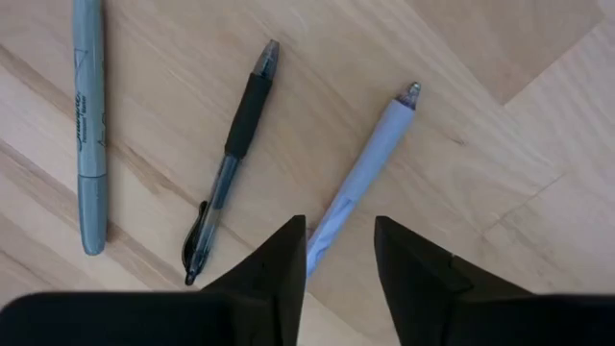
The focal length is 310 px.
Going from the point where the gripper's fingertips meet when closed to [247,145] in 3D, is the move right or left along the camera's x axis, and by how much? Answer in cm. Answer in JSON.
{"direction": "left", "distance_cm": 4.1}

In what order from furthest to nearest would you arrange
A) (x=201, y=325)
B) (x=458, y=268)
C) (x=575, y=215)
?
(x=575, y=215)
(x=458, y=268)
(x=201, y=325)

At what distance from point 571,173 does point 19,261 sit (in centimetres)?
31.7

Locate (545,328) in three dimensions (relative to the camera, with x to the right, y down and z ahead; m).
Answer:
(0.029, 0.019, 0.038)

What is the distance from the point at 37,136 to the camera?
0.536 feet

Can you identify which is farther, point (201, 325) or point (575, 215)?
point (575, 215)

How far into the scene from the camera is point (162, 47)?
14.2cm

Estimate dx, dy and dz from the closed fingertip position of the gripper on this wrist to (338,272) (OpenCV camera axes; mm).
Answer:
(6, 37, 67)

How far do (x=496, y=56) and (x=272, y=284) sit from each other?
132 mm

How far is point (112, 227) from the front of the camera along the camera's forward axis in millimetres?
180

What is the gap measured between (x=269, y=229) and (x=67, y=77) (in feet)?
0.413

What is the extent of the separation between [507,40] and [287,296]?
134 mm

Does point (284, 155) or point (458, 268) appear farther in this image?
point (284, 155)

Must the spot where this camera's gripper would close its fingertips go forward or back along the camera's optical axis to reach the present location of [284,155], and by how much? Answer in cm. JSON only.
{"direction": "forward", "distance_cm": 4.6}

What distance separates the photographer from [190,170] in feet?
0.533

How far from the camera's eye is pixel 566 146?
14.1 cm

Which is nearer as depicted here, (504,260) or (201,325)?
(201,325)

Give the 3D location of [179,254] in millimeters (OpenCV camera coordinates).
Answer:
(-77, 47, 182)

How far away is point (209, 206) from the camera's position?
0.544 ft

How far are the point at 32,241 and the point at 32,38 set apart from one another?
0.121m

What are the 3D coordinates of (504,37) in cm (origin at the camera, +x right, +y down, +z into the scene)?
(8.1, -5.7, 12.8)

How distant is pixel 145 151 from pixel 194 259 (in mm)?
66

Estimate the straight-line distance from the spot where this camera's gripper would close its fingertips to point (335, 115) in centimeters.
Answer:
5.9

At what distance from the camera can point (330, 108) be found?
0.474 feet

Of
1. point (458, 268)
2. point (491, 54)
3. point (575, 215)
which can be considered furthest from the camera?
point (575, 215)

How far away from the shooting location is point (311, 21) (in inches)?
5.21

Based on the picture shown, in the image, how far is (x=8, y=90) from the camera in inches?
6.13
